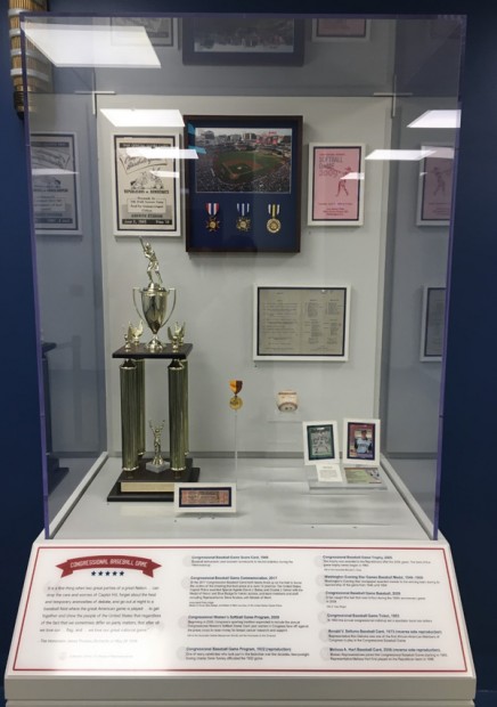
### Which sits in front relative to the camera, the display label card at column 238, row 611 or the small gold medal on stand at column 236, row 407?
The display label card

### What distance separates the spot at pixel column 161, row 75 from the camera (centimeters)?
253.4 cm

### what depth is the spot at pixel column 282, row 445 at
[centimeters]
274.6 cm

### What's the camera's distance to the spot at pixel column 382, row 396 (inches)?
107.8 in

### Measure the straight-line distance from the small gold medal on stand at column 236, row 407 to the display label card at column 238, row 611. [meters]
0.692 m

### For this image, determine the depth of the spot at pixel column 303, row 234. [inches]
106.3 in

